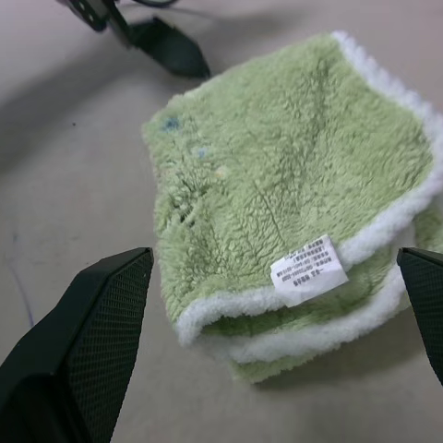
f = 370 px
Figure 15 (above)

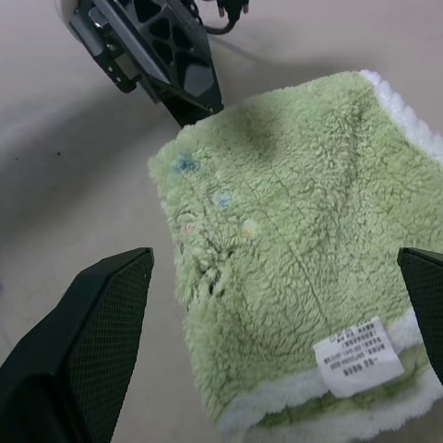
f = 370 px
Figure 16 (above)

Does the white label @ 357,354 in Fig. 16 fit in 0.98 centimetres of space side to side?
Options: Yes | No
No
